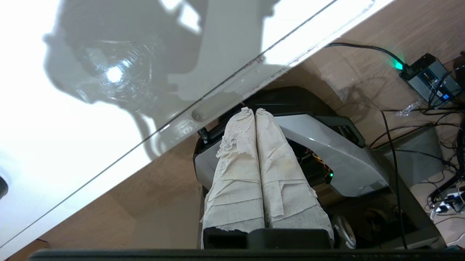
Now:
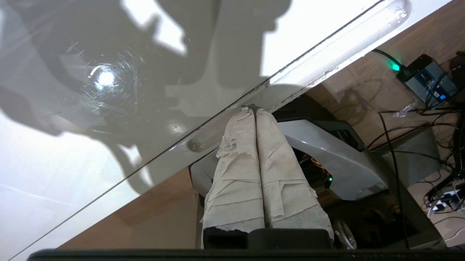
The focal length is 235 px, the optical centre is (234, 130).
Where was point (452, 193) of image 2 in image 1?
[455, 195]
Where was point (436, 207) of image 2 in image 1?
[439, 208]
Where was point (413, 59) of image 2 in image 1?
[417, 58]
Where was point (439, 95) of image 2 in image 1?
[442, 95]
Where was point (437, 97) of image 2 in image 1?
[440, 96]
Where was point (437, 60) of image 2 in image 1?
[440, 59]
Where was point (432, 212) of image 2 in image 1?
[435, 213]
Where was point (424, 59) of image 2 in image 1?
[428, 59]
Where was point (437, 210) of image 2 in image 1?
[440, 211]
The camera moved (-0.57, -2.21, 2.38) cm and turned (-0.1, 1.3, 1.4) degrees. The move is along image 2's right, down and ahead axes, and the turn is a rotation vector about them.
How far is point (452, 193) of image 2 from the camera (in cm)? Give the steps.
Same point in image 1: (455, 195)
Lens distortion: small
With the camera's turn undone = (455, 195) rotated by (0.1, -1.3, -1.4) degrees = (447, 188)
Parallax in x = 447 - 452 = -5 px, too small to triangulate
Estimated depth ≈ 119.9 cm
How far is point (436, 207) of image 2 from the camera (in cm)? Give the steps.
Same point in image 1: (439, 208)
Lens distortion: small
With the camera's turn undone = (439, 208) rotated by (0.1, -1.3, -1.4) degrees = (431, 201)
Parallax in y = 201 - 207 = -6 px, too small to triangulate
Estimated depth ≈ 125.0 cm
